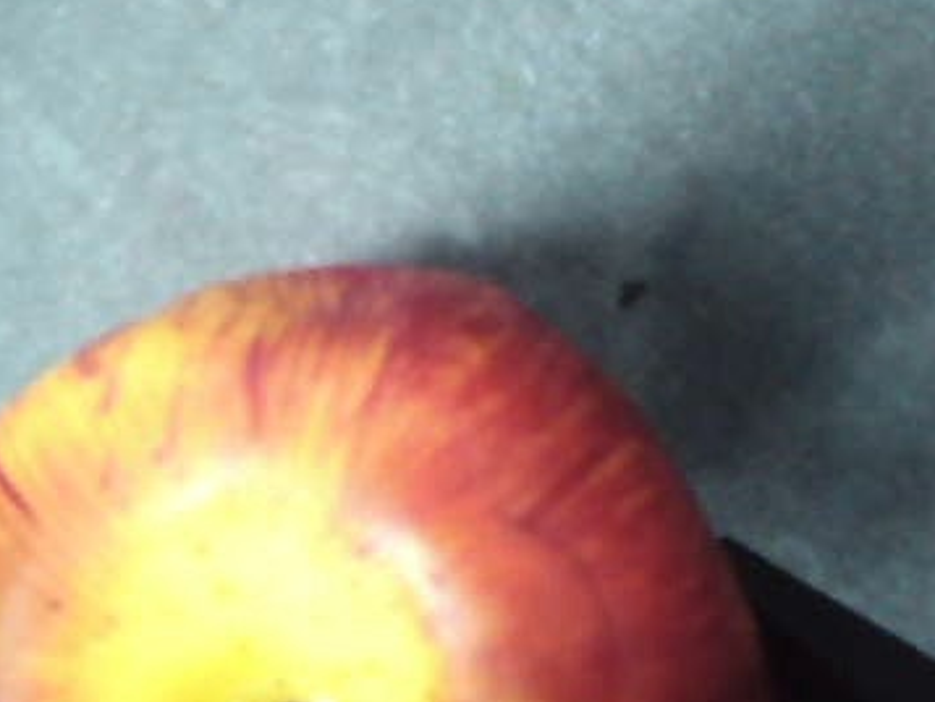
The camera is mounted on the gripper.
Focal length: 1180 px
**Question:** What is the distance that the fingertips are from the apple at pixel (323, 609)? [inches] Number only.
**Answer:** 1.8

